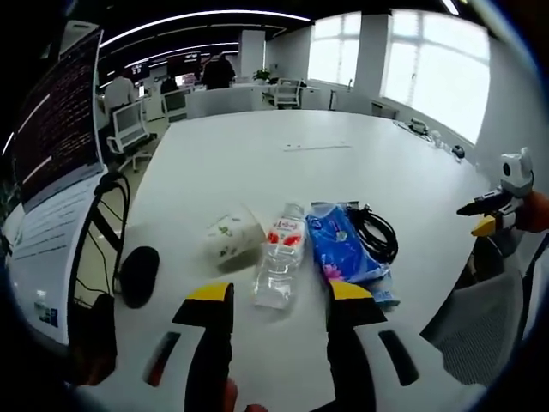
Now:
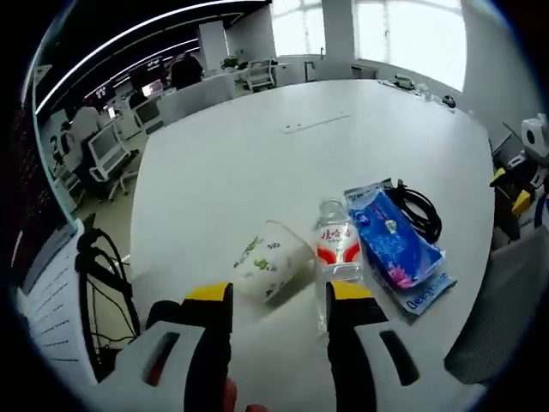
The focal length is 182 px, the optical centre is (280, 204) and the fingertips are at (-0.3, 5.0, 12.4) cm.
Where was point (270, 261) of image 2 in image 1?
[230, 229]
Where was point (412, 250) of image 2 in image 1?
[353, 259]
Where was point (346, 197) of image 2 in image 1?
[312, 207]
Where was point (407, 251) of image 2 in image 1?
[349, 259]
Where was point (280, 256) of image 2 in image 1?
[238, 228]
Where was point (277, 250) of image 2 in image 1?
[237, 223]
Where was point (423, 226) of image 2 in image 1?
[376, 246]
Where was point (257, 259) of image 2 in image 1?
[221, 226]
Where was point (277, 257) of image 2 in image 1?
[236, 228]
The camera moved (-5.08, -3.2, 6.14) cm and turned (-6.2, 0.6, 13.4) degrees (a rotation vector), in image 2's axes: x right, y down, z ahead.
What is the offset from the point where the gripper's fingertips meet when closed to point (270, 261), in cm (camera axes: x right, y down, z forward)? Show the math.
Match in image 1: (230, 229)
Lens distortion: small
With the camera's turn undone = (230, 229) rotated by (6.2, -0.6, -13.4) degrees = (233, 220)
Parallax in y = 220 − 261 = -41 px
Pixels from centre = 220 − 204 = 16 px
Depth = (focal length × move down − pixels from centre × move ahead) ÷ parallax = (182 × (-3.2) − 16 × 6.14) ÷ (-41) = (-582.4 − 98.24) ÷ (-41) = -680.64 ÷ (-41) = 16.6 cm
Right of the camera ≈ -0.9 cm
Down from the camera ≈ 5.5 cm
From the fingertips = (right, down, depth) − fingertips = (-0.9, 5.5, 16.6) − (-0.3, 5.0, 12.4) = (-0.6, 0.5, 4.2) cm
Would closing now pinch that exact spot? no
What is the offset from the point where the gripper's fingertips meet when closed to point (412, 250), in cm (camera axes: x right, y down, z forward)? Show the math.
Match in image 1: (353, 259)
Lens distortion: too large to triangulate
Estimated depth ≈ 17.6 cm
Right of the camera ≈ 16.4 cm
Down from the camera ≈ 5.7 cm
From the fingertips = (right, down, depth) − fingertips = (16.4, 5.7, 17.6) − (-0.3, 5.0, 12.4) = (16.7, 0.7, 5.2) cm
Would closing now pinch that exact spot? no
